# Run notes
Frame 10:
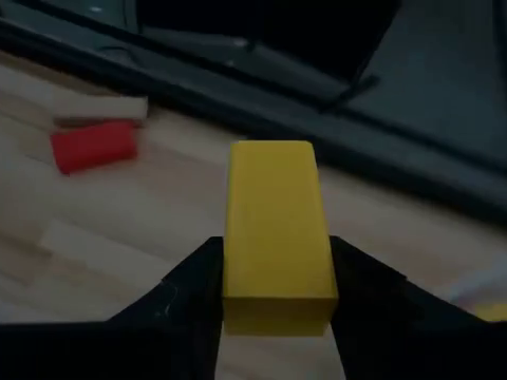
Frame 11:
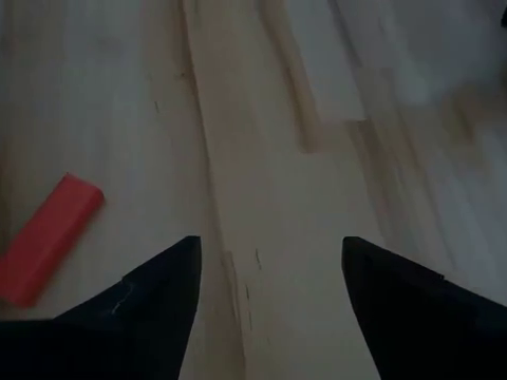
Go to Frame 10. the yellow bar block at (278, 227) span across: 29 mm
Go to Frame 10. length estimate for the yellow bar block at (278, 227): 64 mm
